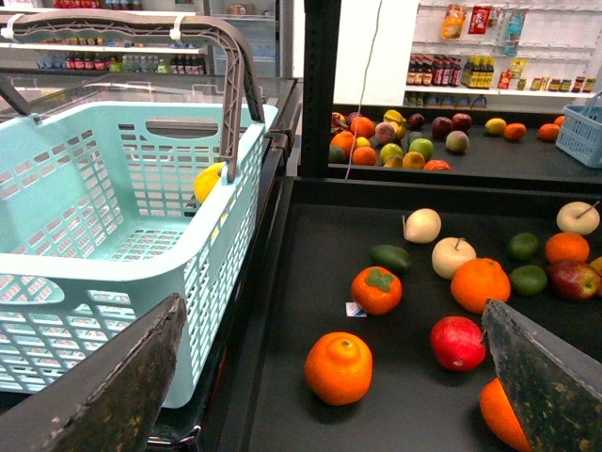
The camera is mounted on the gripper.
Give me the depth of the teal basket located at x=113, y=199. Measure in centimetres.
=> About 56.1 centimetres
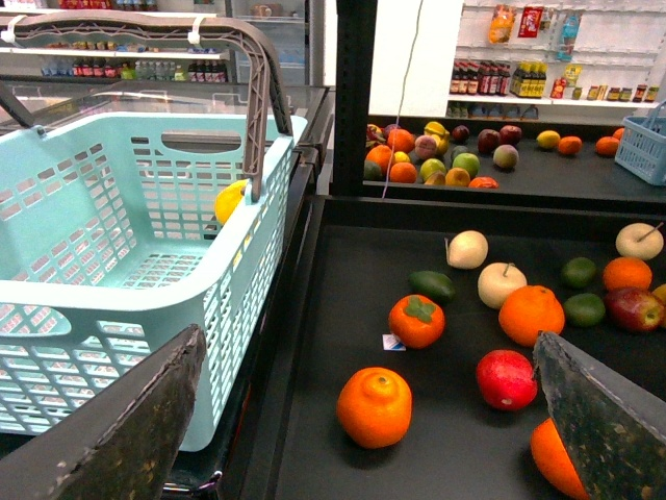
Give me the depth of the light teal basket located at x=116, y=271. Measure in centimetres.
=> About 53.5 centimetres
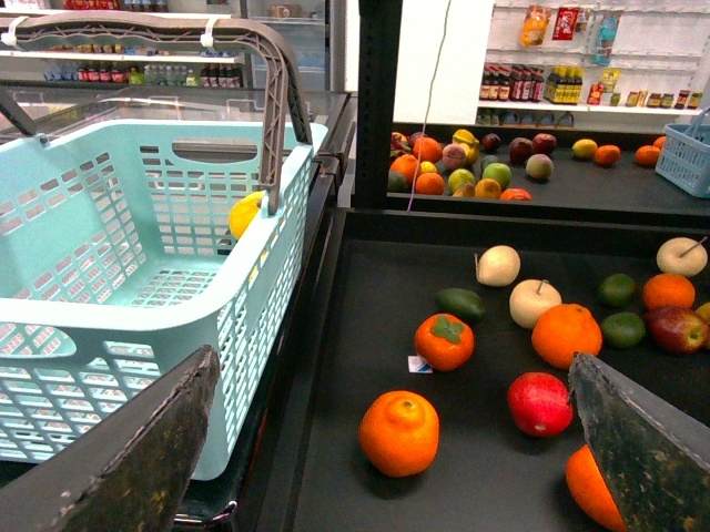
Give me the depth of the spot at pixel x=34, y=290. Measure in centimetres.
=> About 41.1 centimetres
